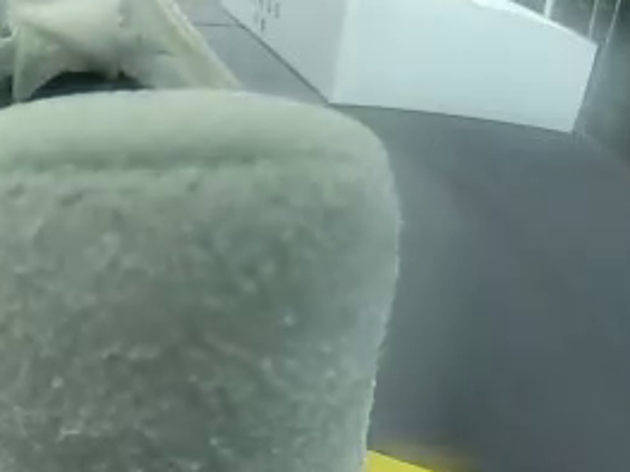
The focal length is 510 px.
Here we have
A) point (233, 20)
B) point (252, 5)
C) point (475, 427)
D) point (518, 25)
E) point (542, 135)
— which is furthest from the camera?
point (233, 20)

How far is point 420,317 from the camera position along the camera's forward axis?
0.654ft

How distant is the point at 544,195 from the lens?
0.330m

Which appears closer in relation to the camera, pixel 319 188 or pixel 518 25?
pixel 319 188

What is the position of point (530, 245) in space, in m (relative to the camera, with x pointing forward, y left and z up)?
(0.268, -0.124, -0.004)

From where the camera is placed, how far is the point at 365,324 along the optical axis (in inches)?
2.50

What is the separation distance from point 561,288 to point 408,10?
21.9 centimetres

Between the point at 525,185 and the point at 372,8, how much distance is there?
0.160m

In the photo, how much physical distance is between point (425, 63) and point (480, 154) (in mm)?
82

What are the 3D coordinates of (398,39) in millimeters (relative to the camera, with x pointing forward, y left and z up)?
(357, -70, 143)

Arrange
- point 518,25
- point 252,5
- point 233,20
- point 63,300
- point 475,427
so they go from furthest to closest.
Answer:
point 233,20, point 252,5, point 518,25, point 475,427, point 63,300

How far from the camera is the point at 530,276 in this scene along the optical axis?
0.243 meters

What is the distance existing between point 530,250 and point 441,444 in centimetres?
14.8

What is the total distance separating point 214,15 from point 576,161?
0.441m

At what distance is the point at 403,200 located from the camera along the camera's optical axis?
273 millimetres

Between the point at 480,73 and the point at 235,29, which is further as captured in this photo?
the point at 235,29

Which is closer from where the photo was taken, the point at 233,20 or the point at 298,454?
the point at 298,454

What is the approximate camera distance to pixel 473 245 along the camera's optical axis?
252 mm

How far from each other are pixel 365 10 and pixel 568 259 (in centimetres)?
20.9

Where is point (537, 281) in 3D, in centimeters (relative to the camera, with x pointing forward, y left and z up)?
(24.1, -11.6, -2.0)

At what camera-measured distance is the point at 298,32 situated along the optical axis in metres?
0.411

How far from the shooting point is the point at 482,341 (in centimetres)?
19.6

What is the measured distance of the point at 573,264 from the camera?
265 millimetres
